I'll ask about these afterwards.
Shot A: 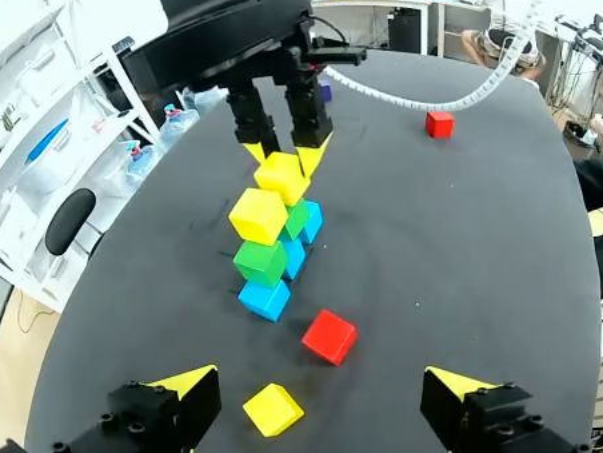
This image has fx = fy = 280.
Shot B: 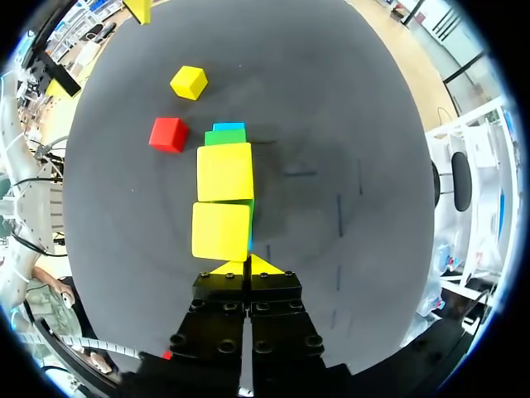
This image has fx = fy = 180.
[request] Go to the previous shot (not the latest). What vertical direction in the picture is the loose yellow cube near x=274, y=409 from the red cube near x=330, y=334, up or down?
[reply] down
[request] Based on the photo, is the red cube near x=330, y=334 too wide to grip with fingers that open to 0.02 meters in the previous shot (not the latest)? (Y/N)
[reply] Y
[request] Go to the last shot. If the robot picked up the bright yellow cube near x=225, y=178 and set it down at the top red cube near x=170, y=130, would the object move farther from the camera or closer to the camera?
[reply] farther
